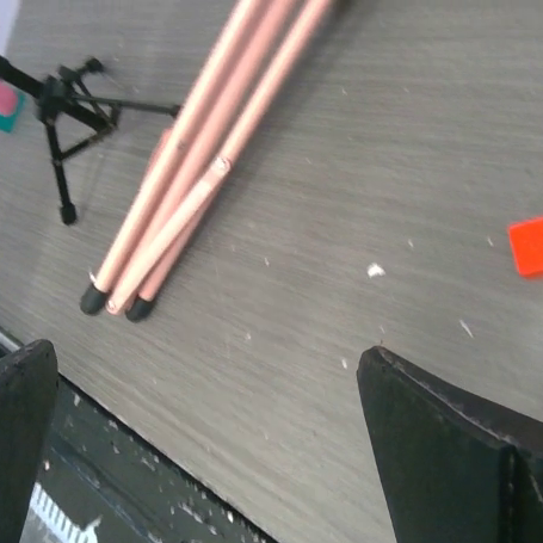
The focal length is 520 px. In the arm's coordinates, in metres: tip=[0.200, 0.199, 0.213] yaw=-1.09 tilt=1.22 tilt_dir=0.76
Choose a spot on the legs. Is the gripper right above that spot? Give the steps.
Legs: at (185, 179)
Going straight down, the gripper lands at: (419, 389)
Error right in the image ~ -0.131 m
Error up in the image ~ 0.153 m
Image right, in the arm's axes = (cos(yaw), sin(yaw)) = (cos(-1.09), sin(-1.09)) = (0.462, -0.887)
Image up, in the arm's axes = (-sin(yaw), cos(yaw)) = (0.887, 0.462)
Move = error right * image right + error up * image up = -0.131 * (0.462, -0.887) + 0.153 * (0.887, 0.462) = (0.075, 0.187) m
New position = tip + move = (0.200, 0.199) + (0.075, 0.187) = (0.275, 0.386) m
Distance to move = sqrt(0.075**2 + 0.187**2) = 0.201 m
Lined up (within 0.02 m)? 0.201 >= 0.02, so no
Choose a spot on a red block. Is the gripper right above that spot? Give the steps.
Red block: at (541, 244)
Going straight down, the gripper lands at: (419, 389)
Error right in the image ~ 0.075 m
Error up in the image ~ 0.067 m
Image right, in the arm's axes = (cos(yaw), sin(yaw)) = (cos(-1.09), sin(-1.09)) = (0.462, -0.887)
Image up, in the arm's axes = (-sin(yaw), cos(yaw)) = (0.887, 0.462)
Move = error right * image right + error up * image up = 0.075 * (0.462, -0.887) + 0.067 * (0.887, 0.462) = (0.094, -0.036) m
New position = tip + move = (0.200, 0.199) + (0.094, -0.036) = (0.294, 0.163) m
Distance to move = sqrt(0.094**2 + (-0.036)**2) = 0.101 m
Lined up (within 0.02 m)? 0.101 >= 0.02, so no
